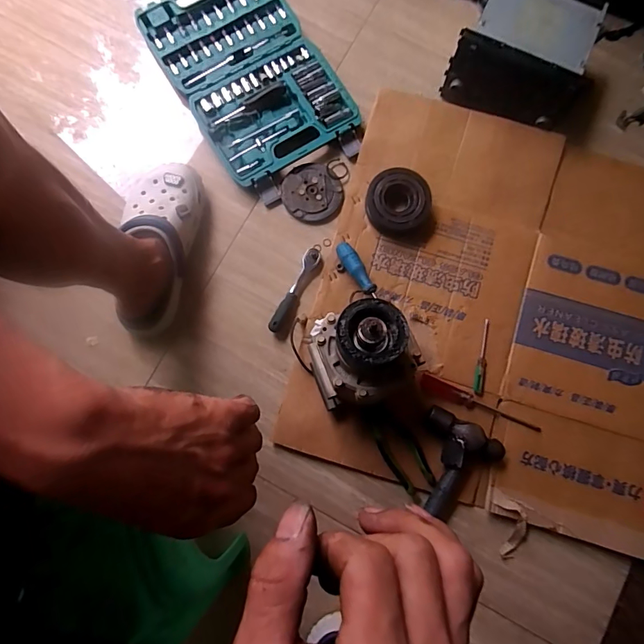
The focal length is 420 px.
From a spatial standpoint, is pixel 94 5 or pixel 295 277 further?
pixel 94 5

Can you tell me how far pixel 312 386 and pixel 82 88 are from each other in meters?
0.674

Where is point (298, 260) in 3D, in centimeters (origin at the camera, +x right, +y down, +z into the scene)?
(-3.8, -10.0, 67.8)

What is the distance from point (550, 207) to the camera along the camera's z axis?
680 mm

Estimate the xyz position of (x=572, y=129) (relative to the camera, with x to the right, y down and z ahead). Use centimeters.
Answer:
(42.6, -32.7, 70.6)

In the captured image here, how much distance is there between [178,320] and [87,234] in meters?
0.295

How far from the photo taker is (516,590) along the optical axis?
1.969ft

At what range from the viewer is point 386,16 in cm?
76.4

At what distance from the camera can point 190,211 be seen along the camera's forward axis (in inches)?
25.64

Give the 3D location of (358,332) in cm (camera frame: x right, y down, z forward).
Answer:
(4.3, 1.3, 49.5)

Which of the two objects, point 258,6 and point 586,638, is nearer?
point 586,638

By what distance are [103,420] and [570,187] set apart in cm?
76.0

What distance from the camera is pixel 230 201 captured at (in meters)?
0.701

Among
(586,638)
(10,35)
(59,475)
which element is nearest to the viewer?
(59,475)

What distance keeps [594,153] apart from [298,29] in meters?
0.555

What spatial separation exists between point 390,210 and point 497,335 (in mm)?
259

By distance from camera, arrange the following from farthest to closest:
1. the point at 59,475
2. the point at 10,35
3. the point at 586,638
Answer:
the point at 10,35 > the point at 586,638 > the point at 59,475

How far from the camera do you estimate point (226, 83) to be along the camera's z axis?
70.6 cm

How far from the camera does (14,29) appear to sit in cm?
73.8

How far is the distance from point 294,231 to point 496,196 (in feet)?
1.114

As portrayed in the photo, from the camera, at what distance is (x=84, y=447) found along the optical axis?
0.624ft

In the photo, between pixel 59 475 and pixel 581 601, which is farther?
pixel 581 601

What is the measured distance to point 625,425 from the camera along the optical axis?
24.42 inches
